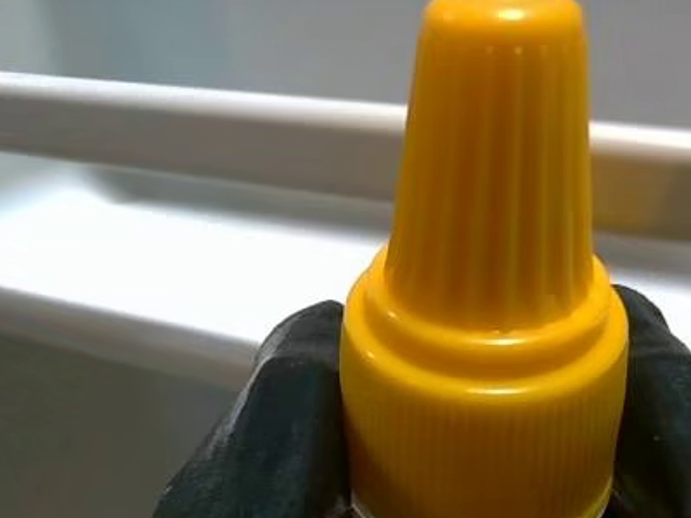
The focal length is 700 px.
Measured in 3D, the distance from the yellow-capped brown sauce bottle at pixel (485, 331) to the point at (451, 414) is 0.8 cm.
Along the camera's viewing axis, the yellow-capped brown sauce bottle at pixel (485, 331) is 5.9 cm out.
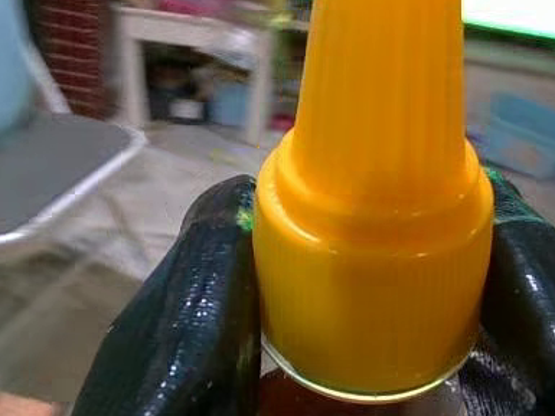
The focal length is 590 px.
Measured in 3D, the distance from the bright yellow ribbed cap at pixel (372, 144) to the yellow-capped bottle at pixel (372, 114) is 0.3 cm.
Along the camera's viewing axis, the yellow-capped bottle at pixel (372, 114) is 5.9 cm out.
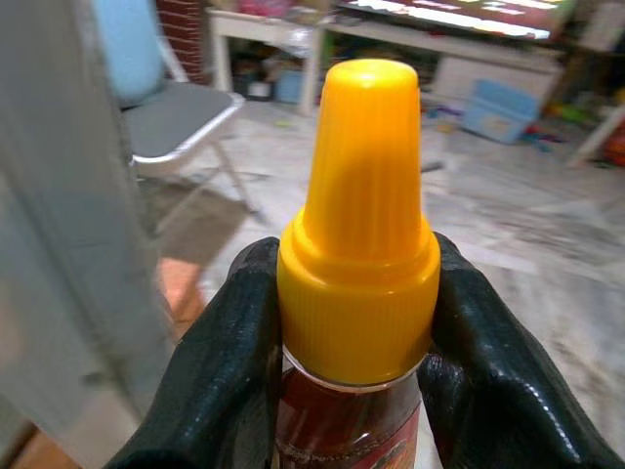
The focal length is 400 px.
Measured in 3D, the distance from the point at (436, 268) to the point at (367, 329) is 1.6 cm.
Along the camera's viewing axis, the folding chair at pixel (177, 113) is 95.1 cm out.
